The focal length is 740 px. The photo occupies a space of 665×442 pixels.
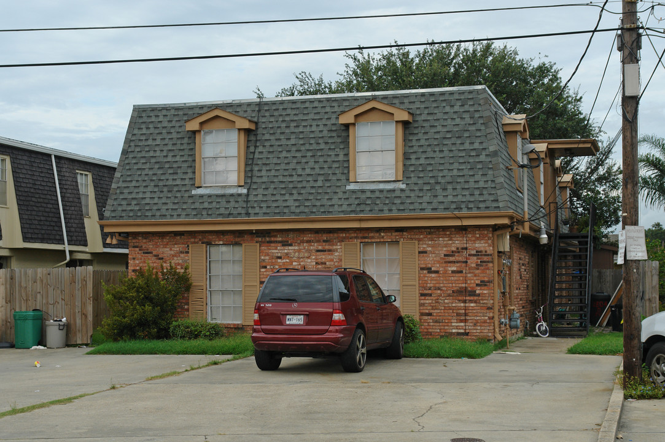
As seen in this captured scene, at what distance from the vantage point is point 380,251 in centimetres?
1741

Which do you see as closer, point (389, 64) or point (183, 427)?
point (183, 427)

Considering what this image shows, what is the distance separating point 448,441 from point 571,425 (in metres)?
1.64

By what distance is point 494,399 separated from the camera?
9805 millimetres

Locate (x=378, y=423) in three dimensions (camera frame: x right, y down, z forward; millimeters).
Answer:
(514, 2264, 8266)

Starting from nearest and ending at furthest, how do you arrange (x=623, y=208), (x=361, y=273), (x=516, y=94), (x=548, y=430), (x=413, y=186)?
(x=548, y=430)
(x=623, y=208)
(x=361, y=273)
(x=413, y=186)
(x=516, y=94)

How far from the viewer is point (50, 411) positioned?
9.26 meters

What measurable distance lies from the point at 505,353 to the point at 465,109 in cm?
572

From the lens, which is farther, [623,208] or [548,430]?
[623,208]

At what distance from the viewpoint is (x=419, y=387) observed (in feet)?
35.8

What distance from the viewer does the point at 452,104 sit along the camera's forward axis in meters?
17.5

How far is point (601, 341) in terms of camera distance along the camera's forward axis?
17078mm

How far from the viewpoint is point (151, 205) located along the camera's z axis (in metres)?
18.5

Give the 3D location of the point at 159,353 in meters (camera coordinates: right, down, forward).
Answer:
(-3.77, 2.90, 16.17)

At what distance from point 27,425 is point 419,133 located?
37.7 feet

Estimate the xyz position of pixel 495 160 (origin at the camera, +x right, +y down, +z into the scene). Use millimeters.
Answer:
(3644, -1349, 16531)

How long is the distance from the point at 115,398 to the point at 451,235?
8872 mm

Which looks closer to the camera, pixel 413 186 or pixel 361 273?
pixel 361 273

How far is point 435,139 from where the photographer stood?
17.3 meters

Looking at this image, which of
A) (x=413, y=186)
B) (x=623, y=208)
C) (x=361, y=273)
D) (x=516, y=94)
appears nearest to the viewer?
(x=623, y=208)

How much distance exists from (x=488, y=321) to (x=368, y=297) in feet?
13.3

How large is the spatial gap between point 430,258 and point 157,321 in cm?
669

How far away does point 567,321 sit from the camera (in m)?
19.8
